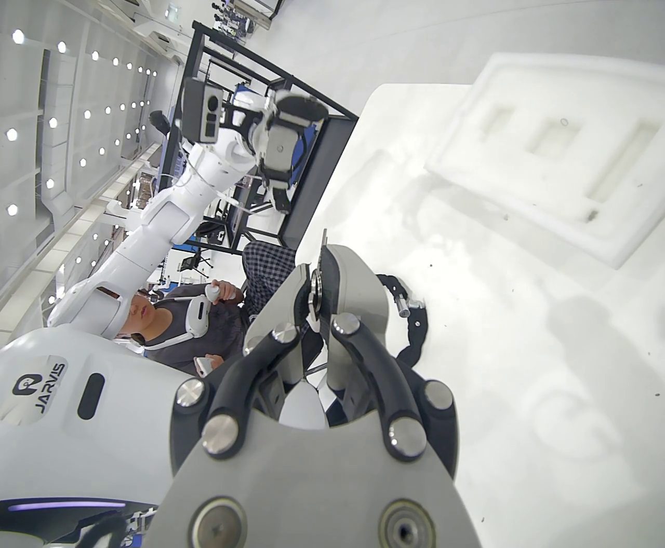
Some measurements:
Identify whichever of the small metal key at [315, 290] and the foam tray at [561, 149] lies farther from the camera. Probably the foam tray.
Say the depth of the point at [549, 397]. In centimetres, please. Roughly 27.6 centimetres from the viewpoint.
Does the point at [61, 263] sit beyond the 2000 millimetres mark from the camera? Yes
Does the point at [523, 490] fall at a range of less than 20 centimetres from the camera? No
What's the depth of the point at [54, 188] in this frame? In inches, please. Close to 155.2 inches.
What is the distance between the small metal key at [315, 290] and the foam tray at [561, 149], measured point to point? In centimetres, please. It's about 37.9 centimetres.
